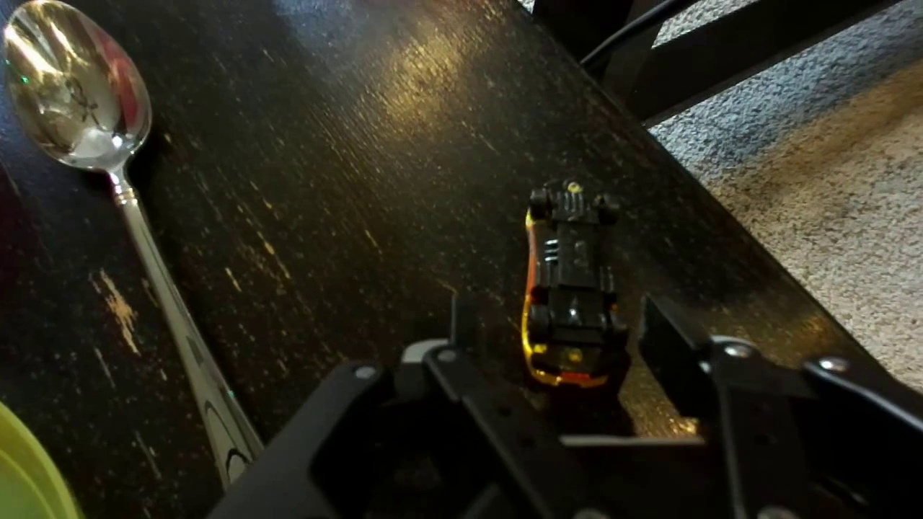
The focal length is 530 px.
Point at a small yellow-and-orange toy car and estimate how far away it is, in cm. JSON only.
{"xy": [572, 280], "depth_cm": 16.6}
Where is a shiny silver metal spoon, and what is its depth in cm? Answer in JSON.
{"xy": [147, 241], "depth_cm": 17.7}
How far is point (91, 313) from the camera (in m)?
0.175
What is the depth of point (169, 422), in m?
0.164
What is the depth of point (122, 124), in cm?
18.8
